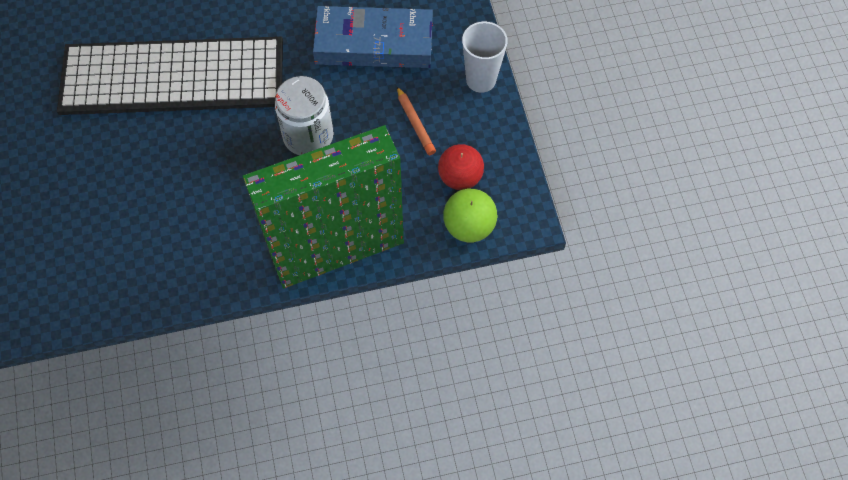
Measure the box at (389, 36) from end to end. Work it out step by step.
Real size ≈ 18.9 cm
Edge pixels: (315, 35), (431, 38)
Size in the image = √((431 - 315)² + (38 - 35)²) = 116 px
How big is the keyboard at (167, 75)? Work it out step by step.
Real size ≈ 35.6 cm
Edge pixels: (61, 79), (282, 71)
Size in the image = √((282 - 61)² + (79 - 71)²) = 221 px
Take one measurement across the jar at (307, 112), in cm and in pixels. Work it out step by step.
Real size ≈ 7.9 cm
Edge pixels: (278, 120), (329, 107)
Size in the image = √((329 - 278)² + (120 - 107)²) = 53 px
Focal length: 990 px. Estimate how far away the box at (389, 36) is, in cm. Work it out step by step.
Distance from the camera = focal length · real size / size in the image = 990 · 18.9 / 116 = 161.3 cm
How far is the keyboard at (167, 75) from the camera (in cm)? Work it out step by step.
Distance from the camera = focal length · real size / size in the image = 990 · 35.6 / 221 = 159.5 cm
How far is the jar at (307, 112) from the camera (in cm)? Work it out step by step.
Distance from the camera = focal length · real size / size in the image = 990 · 7.9 / 53 = 147.6 cm
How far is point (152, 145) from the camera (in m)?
1.573
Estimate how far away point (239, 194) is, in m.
1.537
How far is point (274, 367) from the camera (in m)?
2.048
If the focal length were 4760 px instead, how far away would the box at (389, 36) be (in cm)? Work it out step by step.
Distance from the camera = focal length · real size / size in the image = 4760 · 18.9 / 116 = 775.6 cm
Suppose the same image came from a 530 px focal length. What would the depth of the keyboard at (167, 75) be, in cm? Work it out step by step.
Distance from the camera = focal length · real size / size in the image = 530 · 35.6 / 221 = 85.4 cm
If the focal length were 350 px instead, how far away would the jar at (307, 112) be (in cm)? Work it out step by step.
Distance from the camera = focal length · real size / size in the image = 350 · 7.9 / 53 = 52.2 cm
